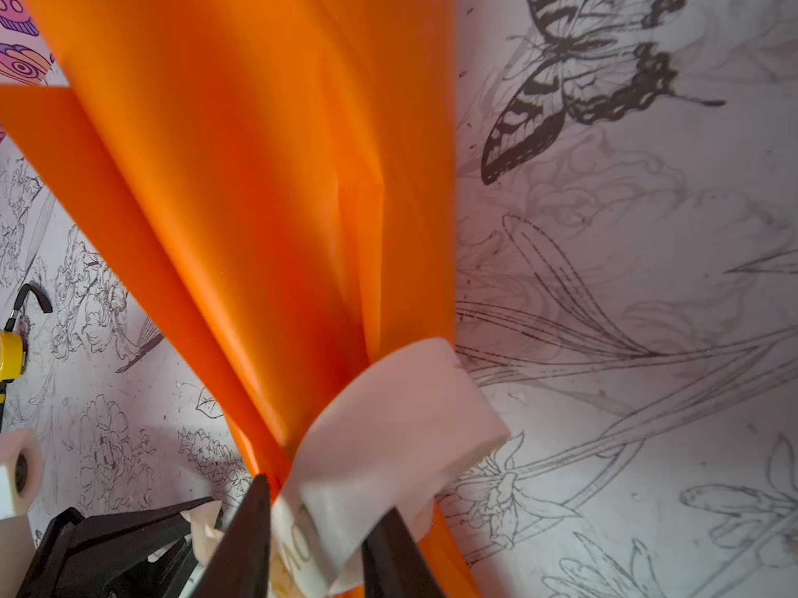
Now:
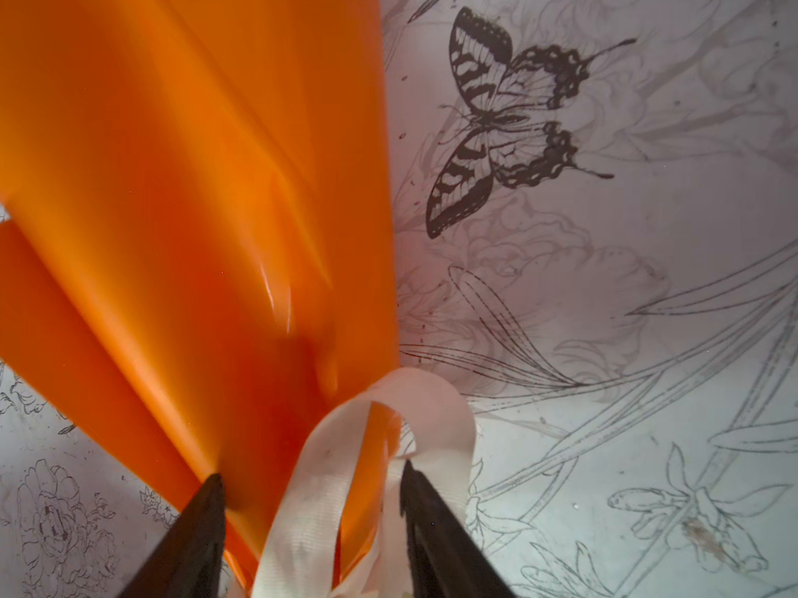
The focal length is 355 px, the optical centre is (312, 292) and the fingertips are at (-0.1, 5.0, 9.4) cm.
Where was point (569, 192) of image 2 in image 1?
[662, 126]
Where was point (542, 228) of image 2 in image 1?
[622, 169]
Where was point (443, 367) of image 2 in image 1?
[486, 327]
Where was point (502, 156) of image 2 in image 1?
[578, 88]
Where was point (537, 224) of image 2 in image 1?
[616, 165]
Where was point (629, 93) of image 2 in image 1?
out of view
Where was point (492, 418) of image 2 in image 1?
[540, 386]
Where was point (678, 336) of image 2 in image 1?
out of view
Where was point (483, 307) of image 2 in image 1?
[541, 260]
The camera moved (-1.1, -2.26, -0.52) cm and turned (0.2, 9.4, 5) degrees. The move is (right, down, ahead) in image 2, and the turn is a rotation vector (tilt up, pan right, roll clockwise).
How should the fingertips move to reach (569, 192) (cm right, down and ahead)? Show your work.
In image 1: (662, 126)
Lens distortion: small
With the camera's turn undone = (662, 126) rotated by (-0.2, -9.4, -5) degrees = (549, 125)
Shift in y = 125 − 192 = -67 px
Pixels from centre = 125 − 292 = -167 px
Depth = (focal length × move down − pixels from centre × move ahead) ÷ shift = (355 × (-2.26) − (-167) × (-0.52)) ÷ (-67) = (-802.3 − 86.84) ÷ (-67) = -889.14 ÷ (-67) = 13.3 cm
Right of the camera ≈ 9.6 cm
Down from the camera ≈ -3.5 cm
Offset = (right, down, depth) − fingertips = (9.6, -3.5, 13.3) − (-0.1, 5.0, 9.4) = (9.7, -8.5, 3.9) cm
Between the fingers? no
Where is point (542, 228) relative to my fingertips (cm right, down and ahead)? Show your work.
In image 1: (622, 169)
Lens distortion: small
With the camera's turn undone = (622, 169) rotated by (-0.2, -9.4, -5) degrees = (521, 163)
Shift in y = 163 − 228 = -65 px
Pixels from centre = 163 − 292 = -129 px
Depth = (focal length × move down − pixels from centre × move ahead) ÷ shift = (355 × (-2.26) − (-129) × (-0.52)) ÷ (-65) = (-802.3 − 67.08) ÷ (-65) = -869.38 ÷ (-65) = 13.4 cm
Right of the camera = (x − centre x) × depth ÷ focal length = (542 − 312) × 13.4 ÷ 355 = 8.7 cm
Down from the camera = (y − centre y) × depth ÷ focal length = (228 − 292) × 13.4 ÷ 355 = -2.4 cm
Offset = (right, down, depth) − fingertips = (8.7, -2.4, 13.4) − (-0.1, 5.0, 9.4) = (8.8, -7.4, 4.0) cm
Between the fingers? no
